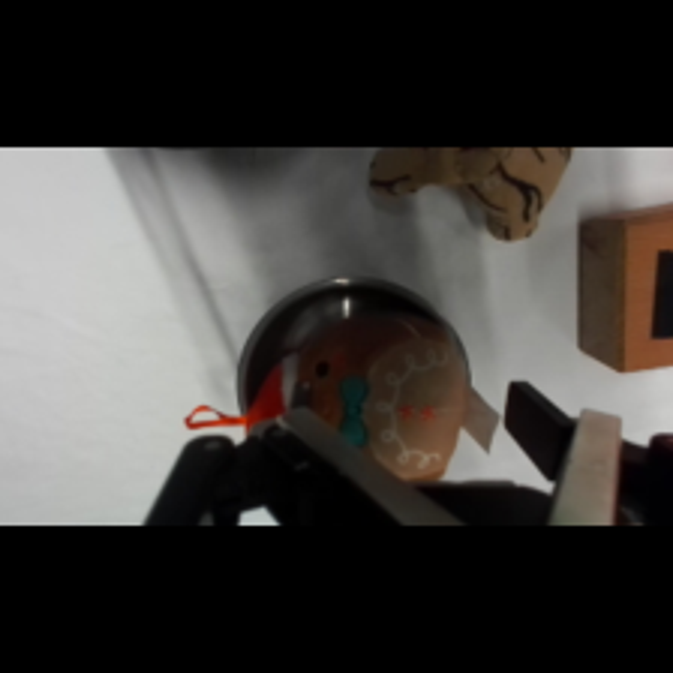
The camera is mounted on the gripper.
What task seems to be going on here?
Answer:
A gripper seems to be placing a gingerbread-style ornament into a bowl or picking it up from there.
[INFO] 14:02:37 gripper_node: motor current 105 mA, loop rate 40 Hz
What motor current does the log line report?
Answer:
The log line reports a motor current of 105 mA.
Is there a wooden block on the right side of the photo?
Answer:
Yes, there is.
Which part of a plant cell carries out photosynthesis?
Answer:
The chloroplast
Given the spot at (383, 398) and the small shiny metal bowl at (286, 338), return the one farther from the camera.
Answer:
the small shiny metal bowl
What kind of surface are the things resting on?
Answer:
They are resting on a plain white surface that looks like cloth.
